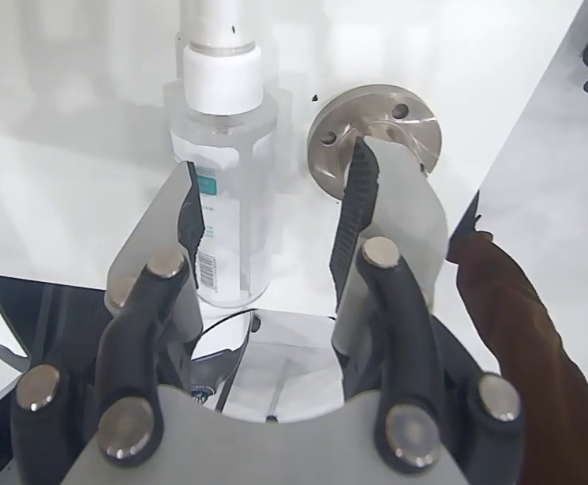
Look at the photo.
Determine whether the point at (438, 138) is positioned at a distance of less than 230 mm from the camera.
yes
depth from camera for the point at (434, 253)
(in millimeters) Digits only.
96
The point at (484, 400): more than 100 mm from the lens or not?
no
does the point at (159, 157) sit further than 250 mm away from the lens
no
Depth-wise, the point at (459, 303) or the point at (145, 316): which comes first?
point at (145, 316)
